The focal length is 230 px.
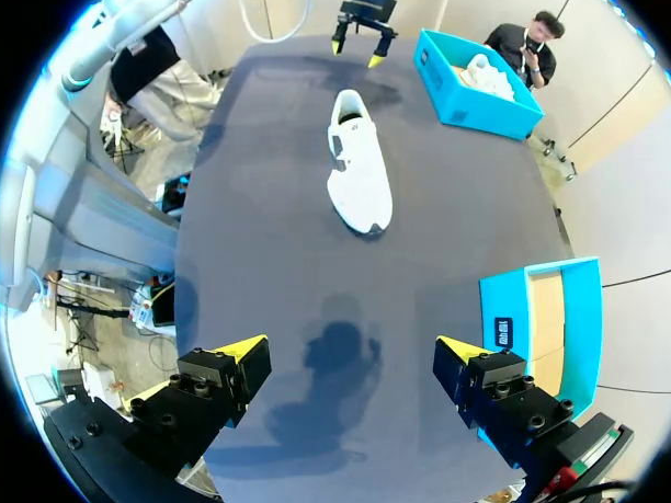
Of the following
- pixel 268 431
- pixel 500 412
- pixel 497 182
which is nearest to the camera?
pixel 500 412

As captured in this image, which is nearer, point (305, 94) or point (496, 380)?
point (496, 380)

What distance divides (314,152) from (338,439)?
1.964ft

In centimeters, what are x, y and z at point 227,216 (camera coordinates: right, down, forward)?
(-22.9, -7.4, 44.9)

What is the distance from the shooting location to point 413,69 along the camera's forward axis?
55.6cm

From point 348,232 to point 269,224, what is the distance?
0.156 meters

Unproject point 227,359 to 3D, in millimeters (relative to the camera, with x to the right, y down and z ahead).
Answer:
(-43, 41, 76)

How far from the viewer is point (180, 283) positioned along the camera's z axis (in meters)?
0.418

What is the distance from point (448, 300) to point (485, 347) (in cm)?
13.0

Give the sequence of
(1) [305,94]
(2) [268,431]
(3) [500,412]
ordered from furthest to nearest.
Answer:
1. (1) [305,94]
2. (2) [268,431]
3. (3) [500,412]

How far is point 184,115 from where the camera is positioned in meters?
1.095

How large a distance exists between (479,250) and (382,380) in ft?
1.069

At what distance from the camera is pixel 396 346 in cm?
37.9

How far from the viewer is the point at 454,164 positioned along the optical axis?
1.514 ft

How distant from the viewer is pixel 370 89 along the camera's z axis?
52.7cm

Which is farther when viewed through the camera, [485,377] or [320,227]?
[320,227]

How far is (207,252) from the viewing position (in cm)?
43.2

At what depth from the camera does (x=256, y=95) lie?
1.765 ft

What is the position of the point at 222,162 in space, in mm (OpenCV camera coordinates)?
(-278, -214, 483)

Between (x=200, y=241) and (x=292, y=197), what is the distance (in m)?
0.223

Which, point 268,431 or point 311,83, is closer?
point 268,431

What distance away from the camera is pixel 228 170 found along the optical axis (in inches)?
18.74

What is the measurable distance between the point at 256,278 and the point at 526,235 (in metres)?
0.617
